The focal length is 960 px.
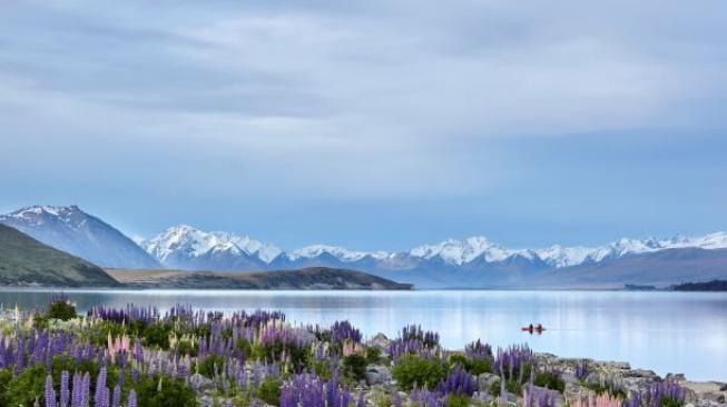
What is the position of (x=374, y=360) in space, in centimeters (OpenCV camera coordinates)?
(33, 469, 2870)

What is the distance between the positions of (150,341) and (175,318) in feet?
14.7

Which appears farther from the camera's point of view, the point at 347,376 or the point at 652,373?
the point at 652,373

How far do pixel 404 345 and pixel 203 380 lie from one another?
1080 cm

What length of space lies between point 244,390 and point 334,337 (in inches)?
468

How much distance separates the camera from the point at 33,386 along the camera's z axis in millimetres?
14828

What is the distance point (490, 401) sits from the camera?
818 inches

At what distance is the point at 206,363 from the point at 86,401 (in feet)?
33.6

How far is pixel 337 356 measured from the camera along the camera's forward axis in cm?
2506

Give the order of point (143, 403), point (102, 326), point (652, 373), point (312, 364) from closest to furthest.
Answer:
1. point (143, 403)
2. point (312, 364)
3. point (102, 326)
4. point (652, 373)

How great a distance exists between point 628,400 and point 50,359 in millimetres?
11190

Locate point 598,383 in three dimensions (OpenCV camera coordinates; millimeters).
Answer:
(6746, 5163, 27672)

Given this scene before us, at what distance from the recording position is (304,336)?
93.2 ft

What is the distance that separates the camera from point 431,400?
1575cm

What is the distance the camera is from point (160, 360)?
1970 centimetres

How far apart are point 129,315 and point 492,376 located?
1270cm

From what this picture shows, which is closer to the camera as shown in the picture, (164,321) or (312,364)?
(312,364)

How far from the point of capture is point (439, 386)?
2111 cm

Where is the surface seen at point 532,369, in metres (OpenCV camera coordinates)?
(4.23, 4.16, 24.11)

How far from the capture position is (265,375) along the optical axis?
20.5 metres

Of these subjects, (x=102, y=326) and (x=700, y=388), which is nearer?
(x=102, y=326)

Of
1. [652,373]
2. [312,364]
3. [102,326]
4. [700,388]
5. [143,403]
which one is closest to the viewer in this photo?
[143,403]

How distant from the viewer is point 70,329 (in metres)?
27.2
